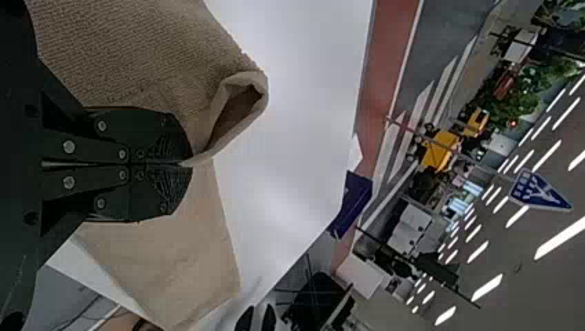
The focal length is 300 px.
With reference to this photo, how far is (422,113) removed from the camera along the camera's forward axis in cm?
506.5

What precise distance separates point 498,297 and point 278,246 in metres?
5.722

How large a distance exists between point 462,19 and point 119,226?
5014 millimetres

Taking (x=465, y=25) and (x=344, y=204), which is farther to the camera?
(x=465, y=25)

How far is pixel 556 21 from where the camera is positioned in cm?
648.5

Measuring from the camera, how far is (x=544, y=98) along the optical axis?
7252 millimetres

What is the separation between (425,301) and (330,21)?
907.4 centimetres

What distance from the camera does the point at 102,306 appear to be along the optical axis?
59.51 inches

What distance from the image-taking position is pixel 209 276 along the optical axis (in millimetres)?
558

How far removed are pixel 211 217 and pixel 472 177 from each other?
9329 millimetres

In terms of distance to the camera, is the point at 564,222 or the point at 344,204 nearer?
the point at 344,204

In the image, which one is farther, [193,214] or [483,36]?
[483,36]

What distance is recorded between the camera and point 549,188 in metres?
2.888

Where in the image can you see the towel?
(138, 55)

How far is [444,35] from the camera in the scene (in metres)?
3.840

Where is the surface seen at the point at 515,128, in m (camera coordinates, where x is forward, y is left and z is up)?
(7.771, -5.847, 0.928)

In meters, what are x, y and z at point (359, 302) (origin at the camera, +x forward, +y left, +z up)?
(6.295, -1.412, -2.935)

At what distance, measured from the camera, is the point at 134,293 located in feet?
1.393
